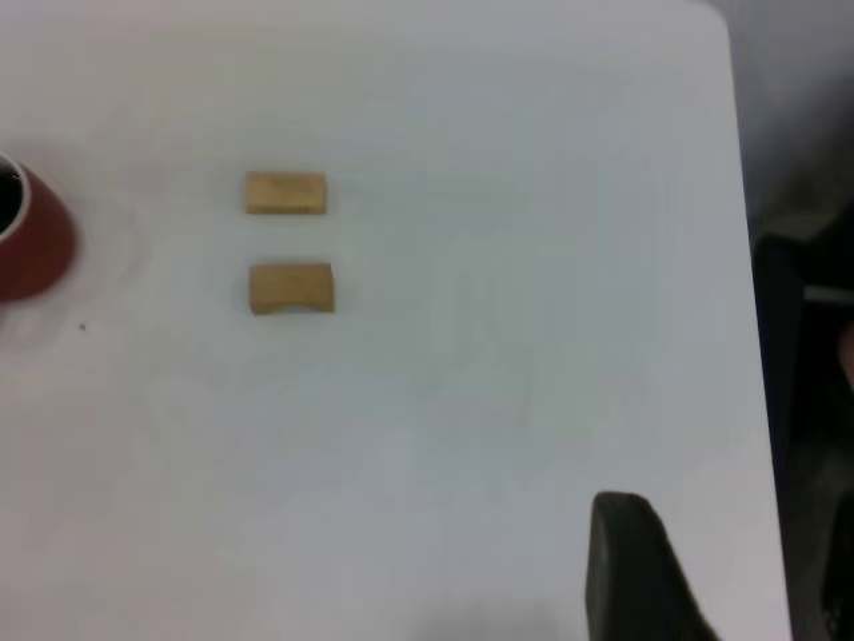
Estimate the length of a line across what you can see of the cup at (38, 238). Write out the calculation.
Real span ≈ 8.8 cm
Edges: (38, 178), (38, 294)
Span in pixels = 294 - 178 = 116 px
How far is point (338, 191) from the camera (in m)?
0.654
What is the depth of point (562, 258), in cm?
65.2
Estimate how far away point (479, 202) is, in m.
0.661
